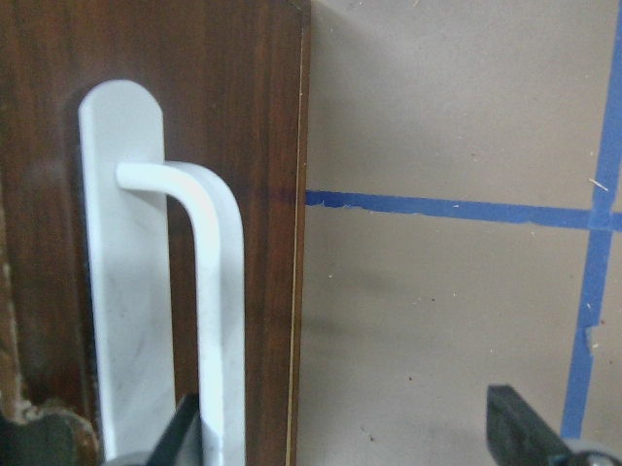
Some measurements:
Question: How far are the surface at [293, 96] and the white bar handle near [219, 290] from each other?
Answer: 15.4 cm

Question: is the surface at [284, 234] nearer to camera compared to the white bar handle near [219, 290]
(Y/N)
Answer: N

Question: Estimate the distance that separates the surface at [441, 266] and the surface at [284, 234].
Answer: 9.0 cm

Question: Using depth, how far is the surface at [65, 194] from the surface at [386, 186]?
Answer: 17.6 cm

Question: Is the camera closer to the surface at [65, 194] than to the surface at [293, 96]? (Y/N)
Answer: Y

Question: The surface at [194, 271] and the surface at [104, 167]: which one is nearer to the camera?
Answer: the surface at [104, 167]

